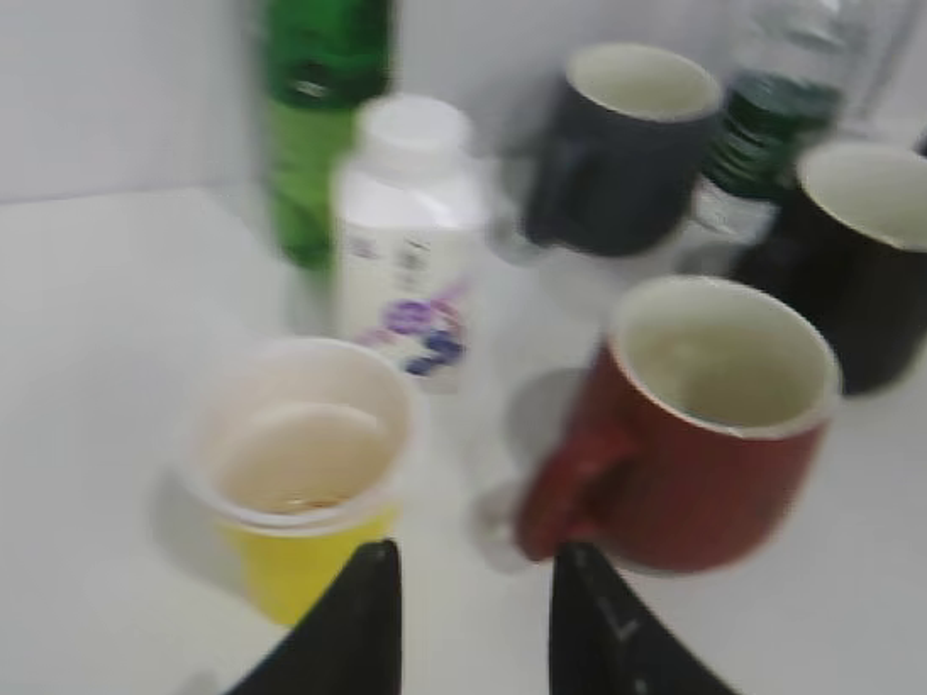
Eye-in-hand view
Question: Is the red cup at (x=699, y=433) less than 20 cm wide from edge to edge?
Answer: Yes

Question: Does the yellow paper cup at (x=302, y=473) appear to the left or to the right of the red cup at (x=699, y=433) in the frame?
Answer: Left

